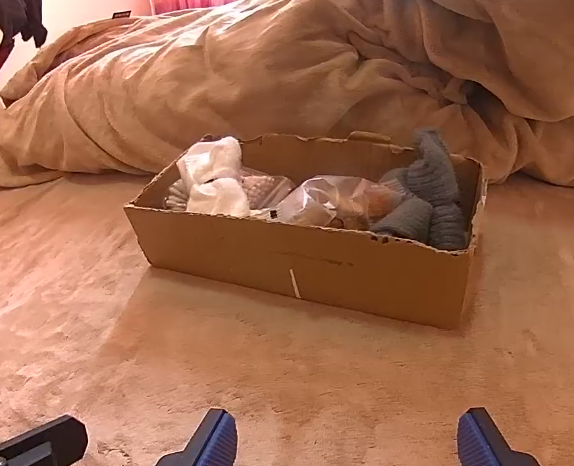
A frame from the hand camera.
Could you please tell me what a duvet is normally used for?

A duvet is normally used to keep a person warm in bed.

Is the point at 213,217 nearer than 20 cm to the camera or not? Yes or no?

No

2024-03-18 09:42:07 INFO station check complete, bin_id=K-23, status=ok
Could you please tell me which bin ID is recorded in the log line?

The bin ID is K-23.

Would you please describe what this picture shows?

An open cardboard box holding white and grey knitted or fabric items and clear plastic packaging sits on a tan fabric surface, with a heaped tan duvet behind it and gripper parts along the bottom edge.

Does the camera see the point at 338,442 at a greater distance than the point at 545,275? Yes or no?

No

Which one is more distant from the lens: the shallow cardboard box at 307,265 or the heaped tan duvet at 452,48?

heaped tan duvet

